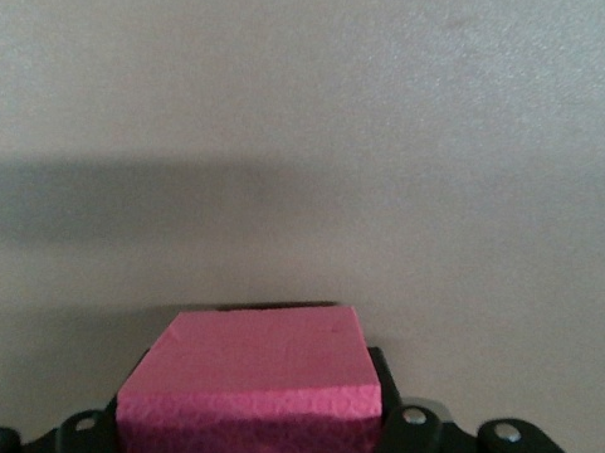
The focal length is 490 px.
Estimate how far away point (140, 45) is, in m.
0.168
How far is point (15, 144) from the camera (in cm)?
17.5
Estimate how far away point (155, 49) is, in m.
0.168
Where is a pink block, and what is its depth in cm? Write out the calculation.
Position in the image: (244, 399)
Endpoints: (118, 397), (380, 397)
Span in the image = 380 - 118 = 262 px
Real span ≈ 5.9 cm
Distance = focal length · real span / span in the image = 490 · 5.9 / 262 = 11.0 cm
